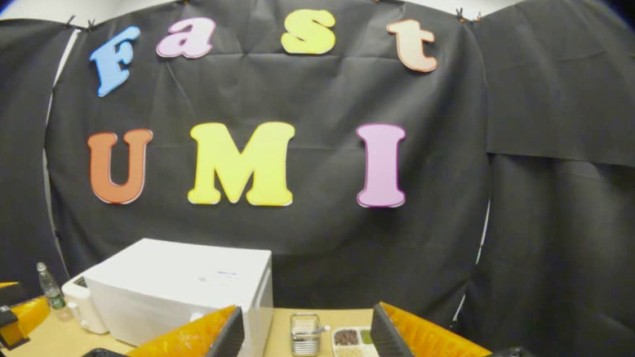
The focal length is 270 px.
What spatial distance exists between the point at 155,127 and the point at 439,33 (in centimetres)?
118.5

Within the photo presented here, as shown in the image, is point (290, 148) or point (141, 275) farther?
point (290, 148)

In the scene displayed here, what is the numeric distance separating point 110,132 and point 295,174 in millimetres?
687

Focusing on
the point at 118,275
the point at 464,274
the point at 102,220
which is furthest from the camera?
the point at 464,274

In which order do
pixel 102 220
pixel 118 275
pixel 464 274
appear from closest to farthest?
pixel 118 275
pixel 102 220
pixel 464 274

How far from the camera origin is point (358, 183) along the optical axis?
33.35 inches

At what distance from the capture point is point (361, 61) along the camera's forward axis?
850 millimetres

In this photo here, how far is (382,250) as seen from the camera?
863 mm

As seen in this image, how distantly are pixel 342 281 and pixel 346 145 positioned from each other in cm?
53.6

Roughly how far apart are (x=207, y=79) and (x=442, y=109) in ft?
2.761

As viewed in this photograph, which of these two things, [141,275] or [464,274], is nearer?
[141,275]

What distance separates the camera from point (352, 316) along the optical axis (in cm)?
69.2

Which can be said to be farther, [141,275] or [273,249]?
[273,249]

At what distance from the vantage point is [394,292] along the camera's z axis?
87.7 centimetres

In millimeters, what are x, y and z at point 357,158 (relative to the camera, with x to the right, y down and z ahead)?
(132, -77, 846)

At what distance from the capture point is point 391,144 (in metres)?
0.847

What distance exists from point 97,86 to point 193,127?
524 millimetres

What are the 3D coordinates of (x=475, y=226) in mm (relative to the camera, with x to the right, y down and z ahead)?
(625, 194, 880)

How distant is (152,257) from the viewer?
54.6cm

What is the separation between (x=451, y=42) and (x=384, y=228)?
92.9 centimetres

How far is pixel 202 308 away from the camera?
0.388 m

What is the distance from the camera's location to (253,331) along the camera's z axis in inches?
16.45

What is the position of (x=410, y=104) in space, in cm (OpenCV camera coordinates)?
(32.5, -29.6, 84.2)
